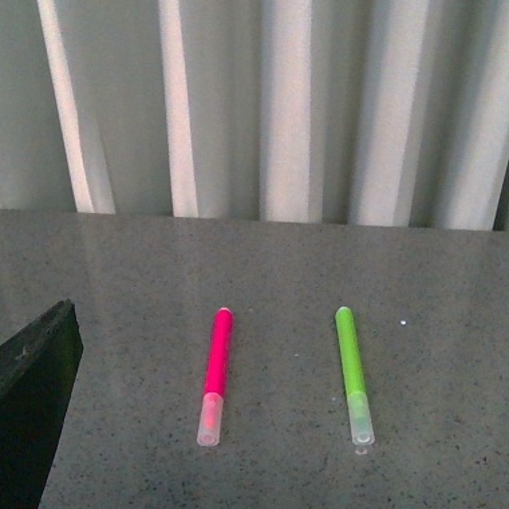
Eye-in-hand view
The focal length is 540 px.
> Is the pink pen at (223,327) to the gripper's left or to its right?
left
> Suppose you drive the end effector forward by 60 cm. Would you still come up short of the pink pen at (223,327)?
no
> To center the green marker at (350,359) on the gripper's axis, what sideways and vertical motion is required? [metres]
0.077 m to the right; 0.264 m down
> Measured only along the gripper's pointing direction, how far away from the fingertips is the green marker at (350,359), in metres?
0.238 m
